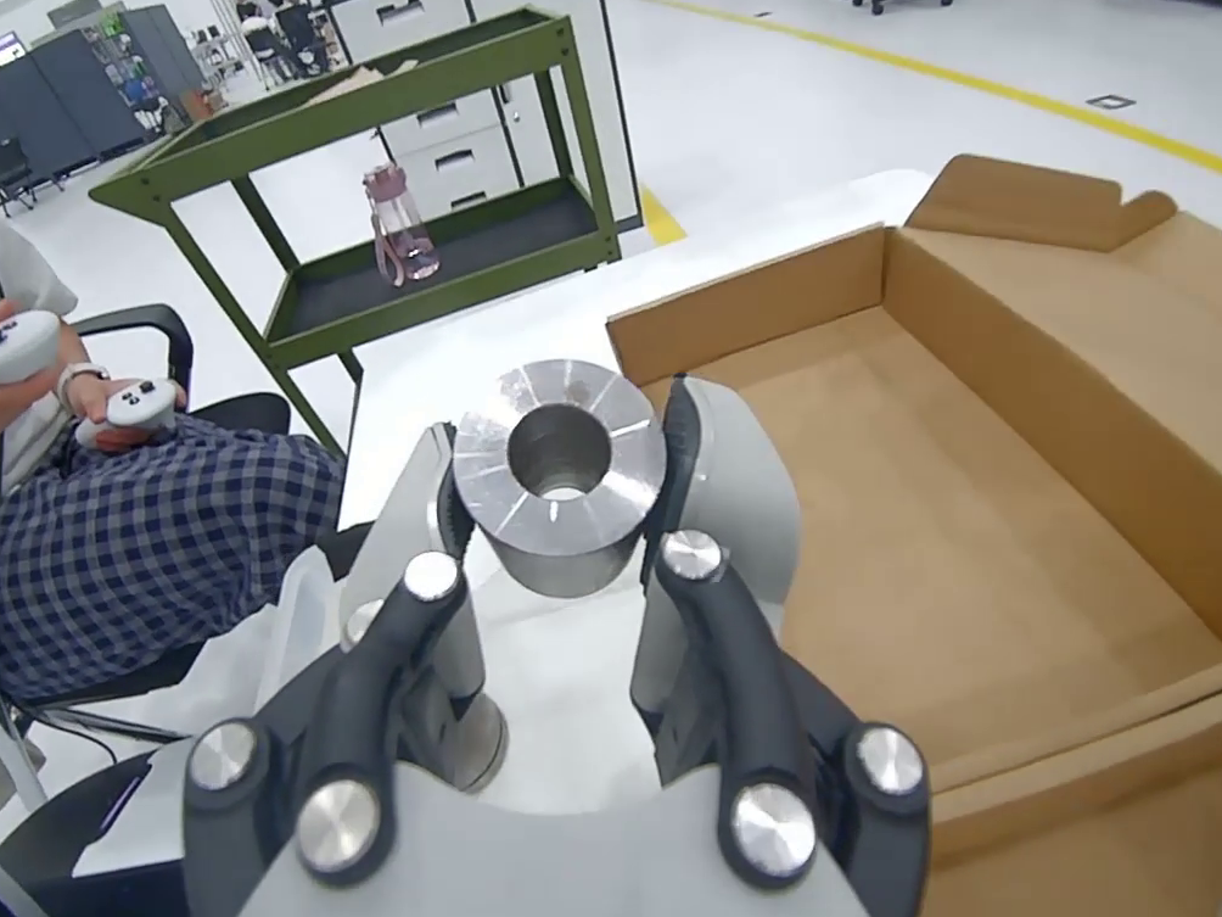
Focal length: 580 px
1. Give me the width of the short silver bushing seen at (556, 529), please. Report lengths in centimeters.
4.0 centimetres
